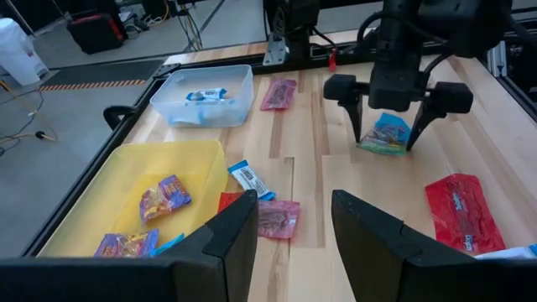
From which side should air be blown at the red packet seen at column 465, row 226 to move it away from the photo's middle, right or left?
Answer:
left
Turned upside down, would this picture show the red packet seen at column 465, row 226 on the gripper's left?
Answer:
yes
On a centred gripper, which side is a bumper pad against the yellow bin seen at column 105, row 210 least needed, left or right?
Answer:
right
